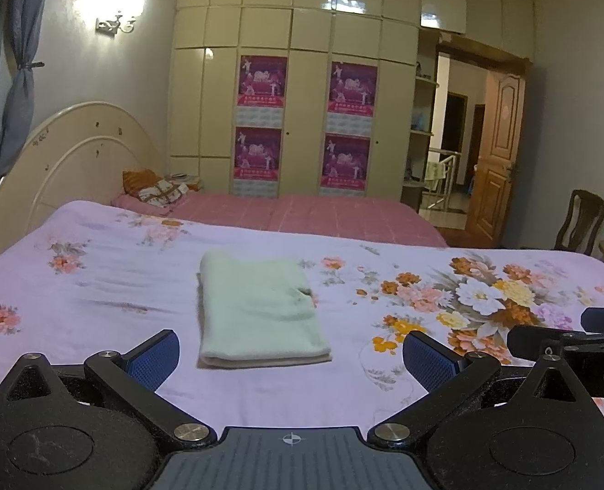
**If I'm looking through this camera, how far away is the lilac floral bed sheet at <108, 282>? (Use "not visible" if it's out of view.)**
0.58 meters

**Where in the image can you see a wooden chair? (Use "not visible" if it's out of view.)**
<580, 220>

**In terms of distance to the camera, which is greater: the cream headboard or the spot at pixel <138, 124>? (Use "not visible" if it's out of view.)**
The spot at pixel <138, 124>

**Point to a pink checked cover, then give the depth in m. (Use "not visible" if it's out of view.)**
<315, 214>, 1.99 meters

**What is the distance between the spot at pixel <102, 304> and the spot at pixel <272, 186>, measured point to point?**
2.46 meters

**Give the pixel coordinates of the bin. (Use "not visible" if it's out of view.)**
not visible

